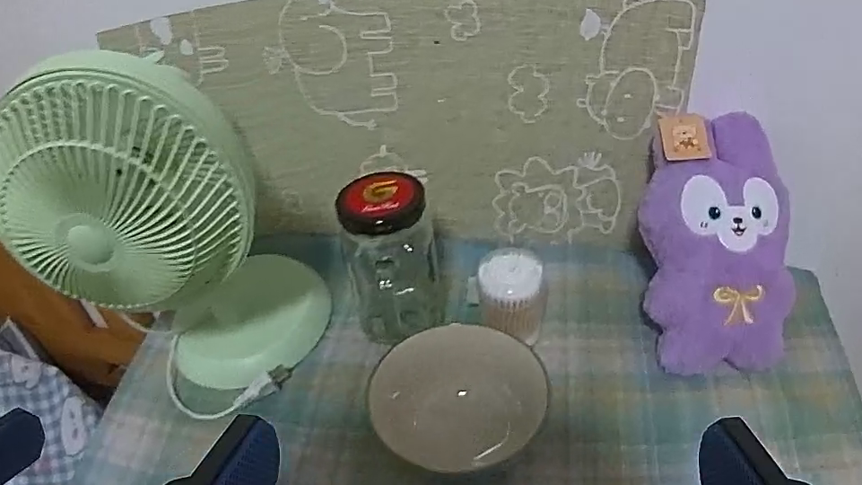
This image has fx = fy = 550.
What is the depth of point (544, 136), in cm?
49.4
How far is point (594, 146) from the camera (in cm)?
49.6
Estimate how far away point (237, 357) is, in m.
0.458
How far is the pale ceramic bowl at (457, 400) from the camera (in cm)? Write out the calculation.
Physical size: about 12.5 cm
Opposite edges: (367, 399), (549, 399)
Apparent size = 549 - 367 = 182 px
Distance = focal length * physical size / apparent size = 550 * 12.5 / 182 = 37.8 cm
